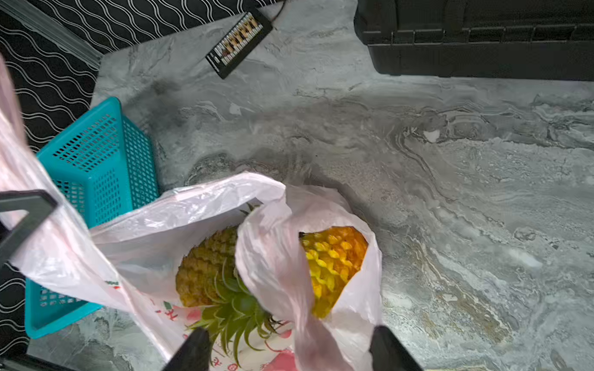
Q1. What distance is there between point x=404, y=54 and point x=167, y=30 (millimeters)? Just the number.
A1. 604

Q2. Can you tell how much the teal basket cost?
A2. No, I can't tell its price from the photo.

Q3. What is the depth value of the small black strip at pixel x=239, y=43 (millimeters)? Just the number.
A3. 595

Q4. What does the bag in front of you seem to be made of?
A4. It seems to be made of thin plastic.

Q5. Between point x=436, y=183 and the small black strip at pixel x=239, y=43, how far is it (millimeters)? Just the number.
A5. 458

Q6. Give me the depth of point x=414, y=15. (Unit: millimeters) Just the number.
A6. 341

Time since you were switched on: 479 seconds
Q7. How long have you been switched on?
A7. I have been switched on for 479 seconds.

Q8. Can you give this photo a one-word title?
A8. Pineapples

